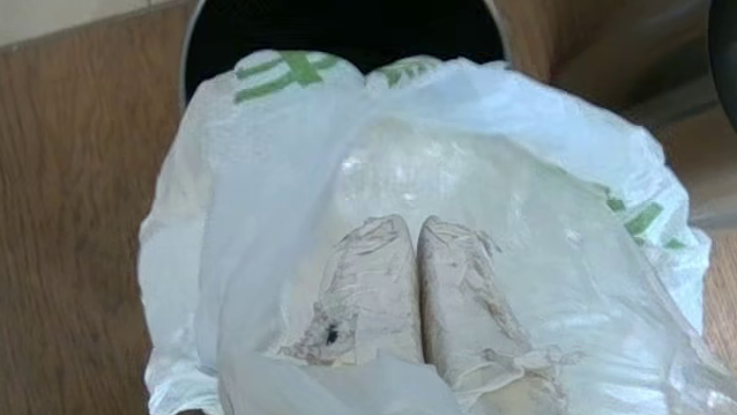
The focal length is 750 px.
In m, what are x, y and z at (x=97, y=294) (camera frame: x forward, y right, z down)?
(0.733, -0.271, 0.087)

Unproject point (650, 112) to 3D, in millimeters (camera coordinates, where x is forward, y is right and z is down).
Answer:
(564, 206, -68)

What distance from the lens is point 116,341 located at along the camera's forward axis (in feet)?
2.398

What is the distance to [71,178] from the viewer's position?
741 millimetres

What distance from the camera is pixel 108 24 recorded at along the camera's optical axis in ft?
2.474

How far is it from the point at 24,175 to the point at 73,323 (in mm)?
154

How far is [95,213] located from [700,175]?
0.545 meters

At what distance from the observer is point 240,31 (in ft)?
1.653

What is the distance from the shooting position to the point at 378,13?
0.544 m

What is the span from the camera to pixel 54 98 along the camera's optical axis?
0.746m

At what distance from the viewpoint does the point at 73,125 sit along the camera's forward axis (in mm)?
745

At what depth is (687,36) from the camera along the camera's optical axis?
499 millimetres

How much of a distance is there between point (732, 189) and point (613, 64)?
166 millimetres

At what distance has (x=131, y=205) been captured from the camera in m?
0.740

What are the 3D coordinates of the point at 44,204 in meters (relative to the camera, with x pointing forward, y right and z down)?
(0.738, -0.323, -0.003)

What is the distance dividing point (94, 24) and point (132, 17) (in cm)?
3.8
